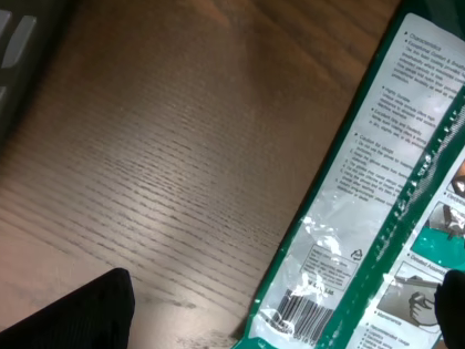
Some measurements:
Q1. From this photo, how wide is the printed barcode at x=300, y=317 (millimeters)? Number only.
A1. 35

